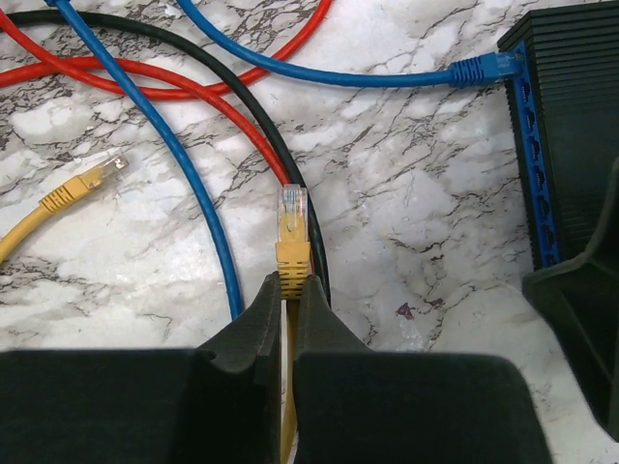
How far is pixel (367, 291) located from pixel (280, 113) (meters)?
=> Taking depth into account, pixel (367, 291) and pixel (280, 113) are 0.102 m apart.
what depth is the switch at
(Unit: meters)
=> In this image, the depth of the switch is roughly 0.173 m.
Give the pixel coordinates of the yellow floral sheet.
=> I can't tell, because I don't see any yellow floral sheet.
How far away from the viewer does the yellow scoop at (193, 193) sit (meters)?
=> There isn't a yellow scoop in this view.
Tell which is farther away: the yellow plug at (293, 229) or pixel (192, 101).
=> Of the pair the yellow plug at (293, 229) and pixel (192, 101), the one farther out is pixel (192, 101).
